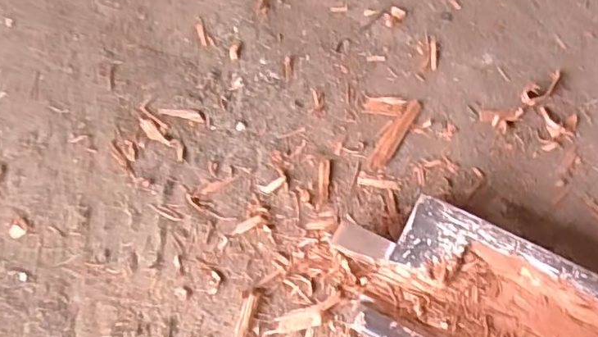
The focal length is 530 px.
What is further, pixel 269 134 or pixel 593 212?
pixel 269 134

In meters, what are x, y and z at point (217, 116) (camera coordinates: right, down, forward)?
(-0.077, -0.051, 0.588)

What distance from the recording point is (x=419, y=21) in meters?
0.548

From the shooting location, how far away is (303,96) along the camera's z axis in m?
0.566

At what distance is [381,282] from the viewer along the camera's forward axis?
1.516ft

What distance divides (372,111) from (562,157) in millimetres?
193

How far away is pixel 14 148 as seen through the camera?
63.2cm

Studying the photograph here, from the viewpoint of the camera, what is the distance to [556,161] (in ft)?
1.578

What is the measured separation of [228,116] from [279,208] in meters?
0.110

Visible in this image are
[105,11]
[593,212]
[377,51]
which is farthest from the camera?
[105,11]

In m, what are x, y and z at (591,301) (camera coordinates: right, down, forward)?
(0.244, 0.110, 0.400)

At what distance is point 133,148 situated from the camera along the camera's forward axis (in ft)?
1.962

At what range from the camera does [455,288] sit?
445 mm

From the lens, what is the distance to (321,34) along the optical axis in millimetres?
572

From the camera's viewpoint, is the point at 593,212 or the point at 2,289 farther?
the point at 2,289

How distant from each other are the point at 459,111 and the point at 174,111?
0.293 meters

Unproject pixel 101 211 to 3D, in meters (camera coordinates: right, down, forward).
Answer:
(-0.193, 0.047, 0.598)

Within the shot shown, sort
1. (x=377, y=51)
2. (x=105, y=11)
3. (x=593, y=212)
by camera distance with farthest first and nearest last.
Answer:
(x=105, y=11) > (x=377, y=51) > (x=593, y=212)

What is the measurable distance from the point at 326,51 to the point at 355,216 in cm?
17.2

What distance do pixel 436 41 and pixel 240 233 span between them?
0.906 feet

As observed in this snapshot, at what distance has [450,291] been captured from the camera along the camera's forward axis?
0.445 metres

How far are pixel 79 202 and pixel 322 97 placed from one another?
27.1 cm
